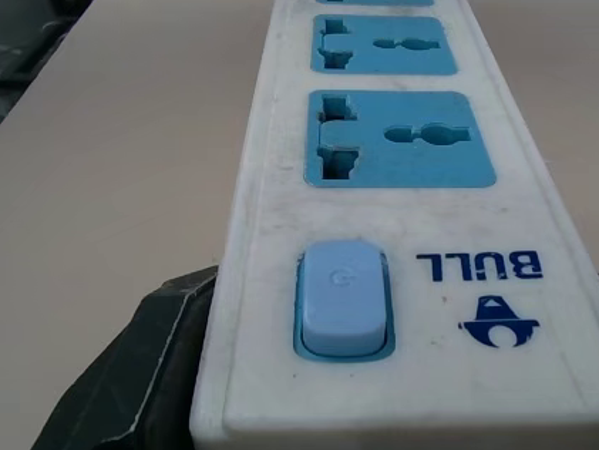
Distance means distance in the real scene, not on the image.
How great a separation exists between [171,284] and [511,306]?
0.048 m

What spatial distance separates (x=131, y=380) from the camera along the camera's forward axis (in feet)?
0.212

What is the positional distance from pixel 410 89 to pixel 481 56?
0.026 m

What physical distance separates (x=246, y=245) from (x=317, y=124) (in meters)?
0.033

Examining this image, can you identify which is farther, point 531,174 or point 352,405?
point 531,174

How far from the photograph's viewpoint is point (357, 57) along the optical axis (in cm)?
12.2

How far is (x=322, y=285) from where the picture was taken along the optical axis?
2.74 inches

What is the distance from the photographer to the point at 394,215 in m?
0.083

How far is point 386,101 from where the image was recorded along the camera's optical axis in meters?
0.109

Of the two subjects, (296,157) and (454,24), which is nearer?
(296,157)

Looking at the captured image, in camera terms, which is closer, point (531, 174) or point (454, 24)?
point (531, 174)

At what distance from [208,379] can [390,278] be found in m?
0.026

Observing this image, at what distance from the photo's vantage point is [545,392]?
61mm

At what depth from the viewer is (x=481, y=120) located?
0.344 feet

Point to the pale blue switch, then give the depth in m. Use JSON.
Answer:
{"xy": [343, 304], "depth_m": 0.068}

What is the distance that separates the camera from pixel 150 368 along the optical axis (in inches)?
2.62

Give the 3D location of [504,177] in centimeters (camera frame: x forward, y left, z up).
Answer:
(9.0, -3.4, 0.8)

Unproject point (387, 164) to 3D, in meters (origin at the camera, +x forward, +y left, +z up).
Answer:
(0.093, -0.015, 0.010)
